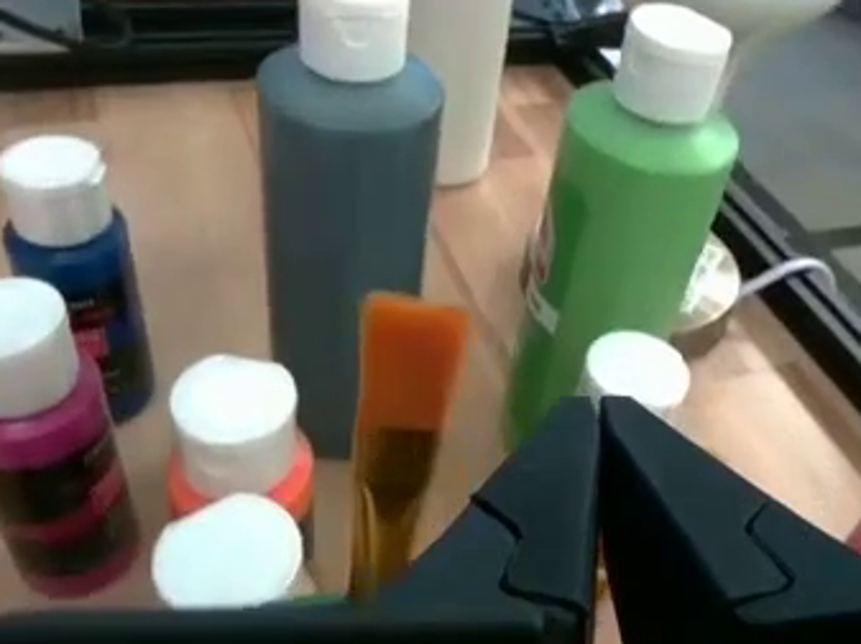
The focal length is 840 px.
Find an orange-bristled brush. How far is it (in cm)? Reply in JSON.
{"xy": [417, 330], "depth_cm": 10.5}
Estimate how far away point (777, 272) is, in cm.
38.4
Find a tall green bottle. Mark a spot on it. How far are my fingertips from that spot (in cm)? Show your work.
Where the fingertips would meet: pixel (615, 438), depth ~ 10.9 cm
Tall green bottle: pixel (650, 141), depth ~ 21.8 cm
Forward = object depth - fingertip depth = 21.8 - 10.9 = 10.9 cm
Right of the fingertips ~ 2.0 cm
Down from the fingertips ~ -5.9 cm
Distance = sqrt(forward**2 + right**2 + down**2) = sqrt(10.9**2 + 2.0**2 + (-5.9)**2) = 12.6 cm
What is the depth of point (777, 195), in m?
2.078
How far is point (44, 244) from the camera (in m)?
0.236
